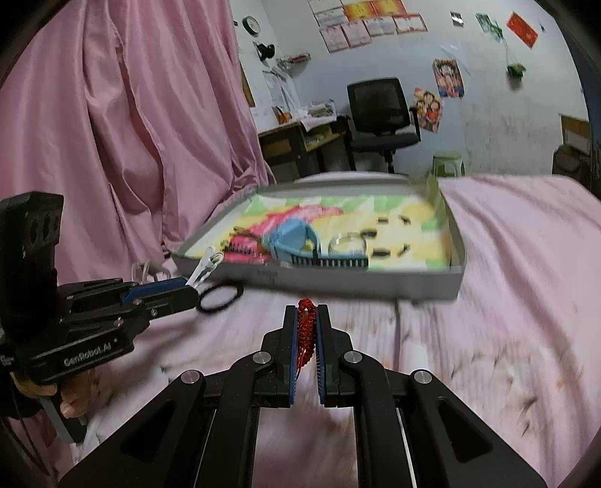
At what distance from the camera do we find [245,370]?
71mm

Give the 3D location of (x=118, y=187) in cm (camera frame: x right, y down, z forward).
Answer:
(-47.5, -16.9, 43.9)

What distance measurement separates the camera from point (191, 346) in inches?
6.76

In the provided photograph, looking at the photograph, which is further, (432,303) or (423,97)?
(423,97)

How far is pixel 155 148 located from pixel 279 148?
0.626m

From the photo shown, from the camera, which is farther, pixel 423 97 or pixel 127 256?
pixel 423 97

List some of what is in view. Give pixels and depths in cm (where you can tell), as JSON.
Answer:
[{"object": "pale pink sheet", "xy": [507, 262]}, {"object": "shallow grey box lid", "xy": [338, 280], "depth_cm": 19.5}, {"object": "black ring-shaped hair tie", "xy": [220, 297]}]

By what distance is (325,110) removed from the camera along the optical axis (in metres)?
1.488

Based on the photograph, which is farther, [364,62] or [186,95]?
[364,62]

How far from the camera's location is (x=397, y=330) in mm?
159

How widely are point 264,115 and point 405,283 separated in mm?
1556

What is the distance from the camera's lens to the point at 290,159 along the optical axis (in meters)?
1.020

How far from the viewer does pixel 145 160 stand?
488 mm

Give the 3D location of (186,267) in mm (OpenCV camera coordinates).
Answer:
(-150, 18, 274)

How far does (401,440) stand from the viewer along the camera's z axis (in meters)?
0.040

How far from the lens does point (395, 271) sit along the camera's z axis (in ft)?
0.560

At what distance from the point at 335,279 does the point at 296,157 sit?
3.065 ft

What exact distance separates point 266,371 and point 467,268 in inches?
8.51
